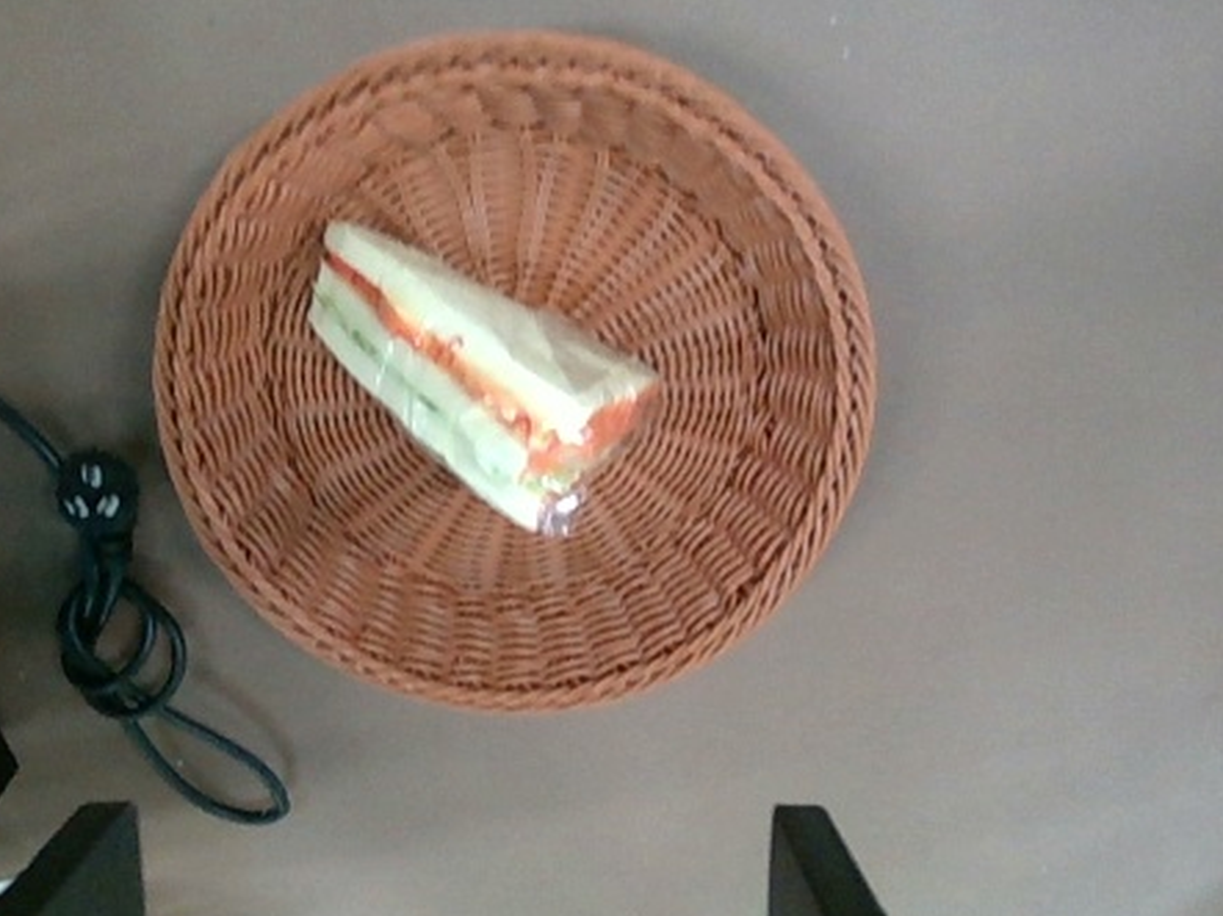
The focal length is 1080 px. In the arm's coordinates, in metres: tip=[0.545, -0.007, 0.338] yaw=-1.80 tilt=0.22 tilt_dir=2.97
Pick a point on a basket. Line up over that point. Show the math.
Basket: pixel (759, 518)
Spot straight below the gripper: (495, 377)
Error right in the picture ≈ 0.115 m
Error up in the picture ≈ -0.090 m
Picture right, in the arm's axes = (cos(yaw), sin(yaw)) = (cos(-1.80), sin(-1.80)) = (-0.227, -0.974)
Picture up, in the arm's axes = (-sin(yaw), cos(yaw)) = (0.974, -0.227)
Move = error right × picture right + error up × picture up = 0.115 × (-0.227, -0.974) + (-0.090) × (0.974, -0.227) = (-0.114, -0.092) m
Goal = tip + move = (0.545, -0.007) + (-0.114, -0.092) = (0.431, -0.099) m
Distance to move = √((-0.114)² + (-0.092)²) = 0.146 m
Already lined up (within 0.02 m)? 0.146 ≥ 0.02, so no
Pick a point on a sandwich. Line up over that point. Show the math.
Sandwich: pixel (474, 372)
Spot straight below the gripper: (495, 377)
Error right in the picture ≈ -0.007 m
Error up in the picture ≈ 0.000 m
Picture right, in the arm's axes = (cos(yaw), sin(yaw)) = (cos(-1.80), sin(-1.80)) = (-0.227, -0.974)
Picture up, in the arm's axes = (-sin(yaw), cos(yaw)) = (0.974, -0.227)
Move = error right × picture right + error up × picture up = -0.007 × (-0.227, -0.974) + 0.000 × (0.974, -0.227) = (0.002, 0.007) m
Goal = tip + move = (0.545, -0.007) + (0.002, 0.007) = (0.547, 0.000) m
Distance to move = √(0.002² + 0.007²) = 0.007 m
Already lined up (within 0.02 m)? 0.007 < 0.02, so yes
